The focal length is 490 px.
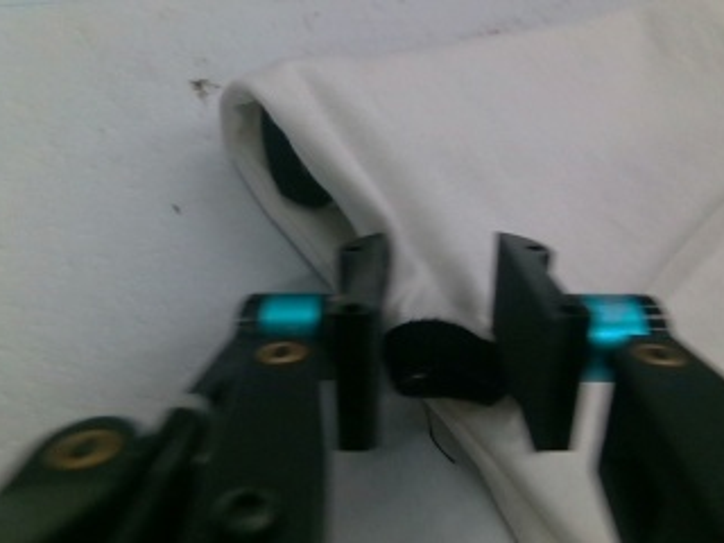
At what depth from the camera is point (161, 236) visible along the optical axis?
0.12m

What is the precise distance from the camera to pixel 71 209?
0.379ft

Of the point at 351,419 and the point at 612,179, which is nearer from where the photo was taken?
the point at 351,419

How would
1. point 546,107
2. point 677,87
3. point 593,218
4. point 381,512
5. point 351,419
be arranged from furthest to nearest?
point 677,87 > point 546,107 > point 593,218 > point 381,512 > point 351,419

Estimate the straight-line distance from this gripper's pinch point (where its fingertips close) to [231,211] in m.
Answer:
0.06

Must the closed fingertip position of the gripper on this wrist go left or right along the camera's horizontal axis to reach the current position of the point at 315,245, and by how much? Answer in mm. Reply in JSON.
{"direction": "left", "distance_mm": 28}

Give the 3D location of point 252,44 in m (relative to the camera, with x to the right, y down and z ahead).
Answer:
(-0.035, -0.073, 0.161)

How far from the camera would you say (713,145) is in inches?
8.63

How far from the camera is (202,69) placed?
0.15 meters

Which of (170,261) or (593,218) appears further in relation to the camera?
(593,218)

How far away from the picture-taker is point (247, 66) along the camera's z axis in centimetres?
15.5

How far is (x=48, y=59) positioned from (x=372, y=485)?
0.444 feet

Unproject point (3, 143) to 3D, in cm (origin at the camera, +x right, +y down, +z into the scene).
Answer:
(-8.3, -3.0, 11.9)

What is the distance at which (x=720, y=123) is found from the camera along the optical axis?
23.1cm

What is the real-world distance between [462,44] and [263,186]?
0.402 ft

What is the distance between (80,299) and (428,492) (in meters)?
0.09

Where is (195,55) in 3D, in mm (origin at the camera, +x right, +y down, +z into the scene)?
(-50, -65, 151)

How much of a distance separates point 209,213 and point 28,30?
0.07m

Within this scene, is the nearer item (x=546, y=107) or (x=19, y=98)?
(x=19, y=98)

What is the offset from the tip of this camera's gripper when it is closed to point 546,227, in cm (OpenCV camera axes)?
(4.4, -1.7, 4.9)

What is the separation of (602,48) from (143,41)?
8.04 inches

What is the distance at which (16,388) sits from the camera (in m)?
0.10

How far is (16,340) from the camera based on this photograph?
99mm

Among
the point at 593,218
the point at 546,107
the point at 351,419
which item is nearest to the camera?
the point at 351,419

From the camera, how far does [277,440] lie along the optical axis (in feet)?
0.18

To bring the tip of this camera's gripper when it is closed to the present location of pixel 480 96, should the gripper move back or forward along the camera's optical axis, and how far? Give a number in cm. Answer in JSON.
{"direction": "forward", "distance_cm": 7.3}

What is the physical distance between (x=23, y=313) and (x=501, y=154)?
143 millimetres
